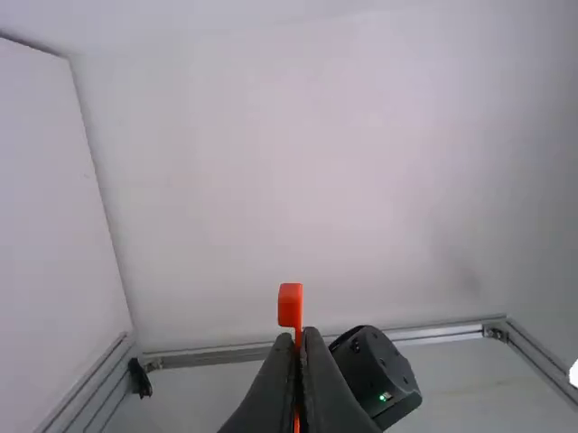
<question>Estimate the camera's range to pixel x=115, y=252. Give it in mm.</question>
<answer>Roughly 917 millimetres.</answer>
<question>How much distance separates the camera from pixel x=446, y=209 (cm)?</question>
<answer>Roughly 88.6 centimetres.</answer>
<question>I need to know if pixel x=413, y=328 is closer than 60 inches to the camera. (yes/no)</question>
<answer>Yes.</answer>
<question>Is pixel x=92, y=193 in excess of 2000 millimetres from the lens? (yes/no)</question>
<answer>No.</answer>
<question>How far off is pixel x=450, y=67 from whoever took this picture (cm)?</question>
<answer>Roughly 80.7 centimetres.</answer>
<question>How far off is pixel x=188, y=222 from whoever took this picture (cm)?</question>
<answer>Roughly 90.1 centimetres.</answer>
